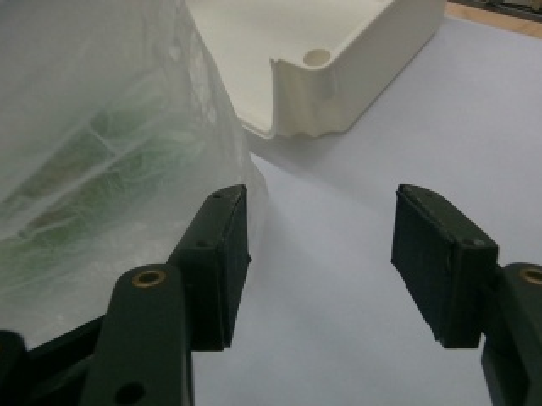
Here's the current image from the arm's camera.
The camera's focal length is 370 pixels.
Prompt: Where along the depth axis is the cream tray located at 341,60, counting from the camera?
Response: Looks like 8.1 in.

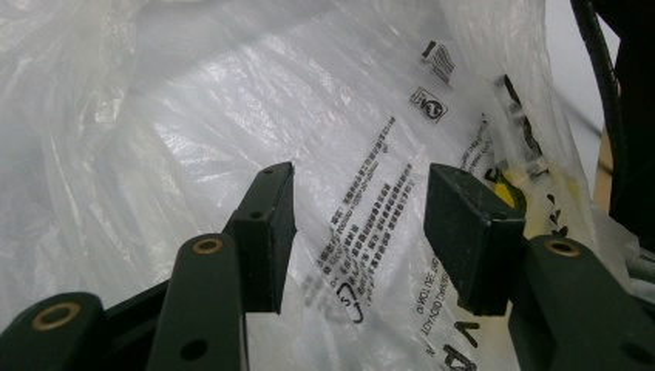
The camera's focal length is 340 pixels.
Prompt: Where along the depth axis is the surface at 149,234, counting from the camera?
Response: Looks like 4.5 in.

